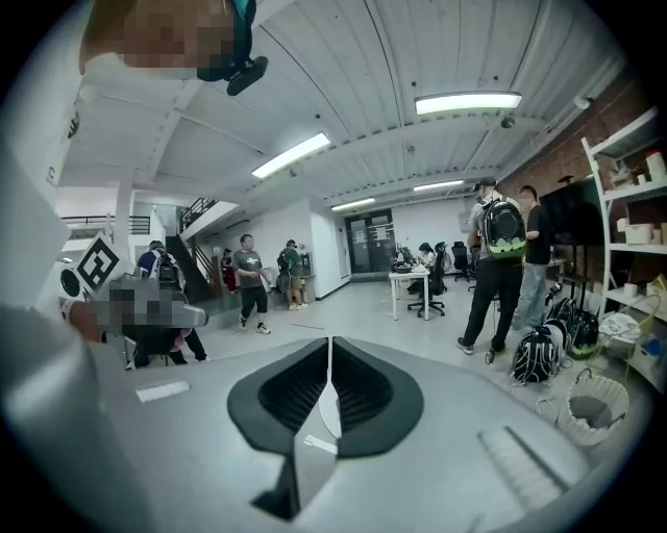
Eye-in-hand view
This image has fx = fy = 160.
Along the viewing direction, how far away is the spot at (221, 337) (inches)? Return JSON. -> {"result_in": 91.4}
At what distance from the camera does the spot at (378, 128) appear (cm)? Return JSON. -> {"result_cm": 191.8}
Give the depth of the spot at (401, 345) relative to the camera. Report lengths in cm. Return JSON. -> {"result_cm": 179.6}
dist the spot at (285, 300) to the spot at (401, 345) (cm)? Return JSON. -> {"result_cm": 325.2}
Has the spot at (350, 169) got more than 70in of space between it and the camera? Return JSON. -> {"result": true}
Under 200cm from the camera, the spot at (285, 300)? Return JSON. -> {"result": false}
